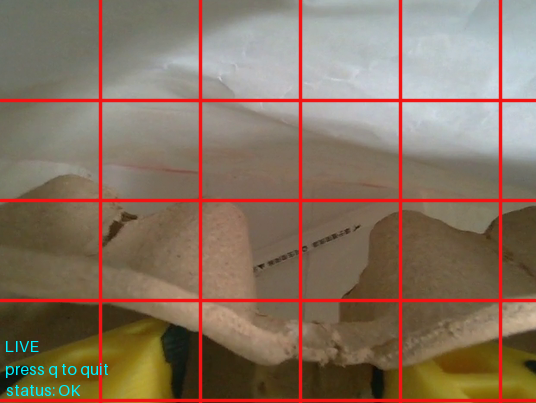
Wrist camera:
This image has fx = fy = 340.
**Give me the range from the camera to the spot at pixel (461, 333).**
About 2.3 inches.

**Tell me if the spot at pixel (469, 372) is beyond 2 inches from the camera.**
Yes.

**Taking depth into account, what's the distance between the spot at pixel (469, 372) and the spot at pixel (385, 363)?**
About 0.8 inches.

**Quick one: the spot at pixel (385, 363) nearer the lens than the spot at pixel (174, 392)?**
Yes.

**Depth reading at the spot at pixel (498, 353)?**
About 2.6 inches.

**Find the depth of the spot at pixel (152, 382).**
About 2.8 inches.

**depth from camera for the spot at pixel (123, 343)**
About 2.8 inches.

